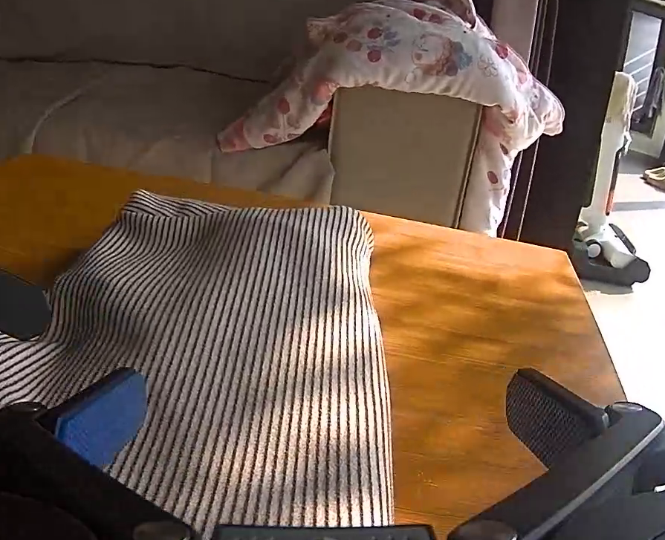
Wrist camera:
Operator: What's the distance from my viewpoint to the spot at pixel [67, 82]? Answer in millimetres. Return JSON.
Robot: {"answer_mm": 1174}
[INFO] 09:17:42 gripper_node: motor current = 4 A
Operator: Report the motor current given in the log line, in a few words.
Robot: 4 A
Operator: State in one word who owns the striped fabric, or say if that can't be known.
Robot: Unknown
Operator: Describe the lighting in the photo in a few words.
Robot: Bright sunlight with dappled shadows
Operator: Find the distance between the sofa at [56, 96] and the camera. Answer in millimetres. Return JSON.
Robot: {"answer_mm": 1072}
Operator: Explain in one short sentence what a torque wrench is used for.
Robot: A torque wrench is used to tighten bolts or nuts to a specific torque.
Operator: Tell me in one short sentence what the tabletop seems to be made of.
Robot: It seems to be made of wood.
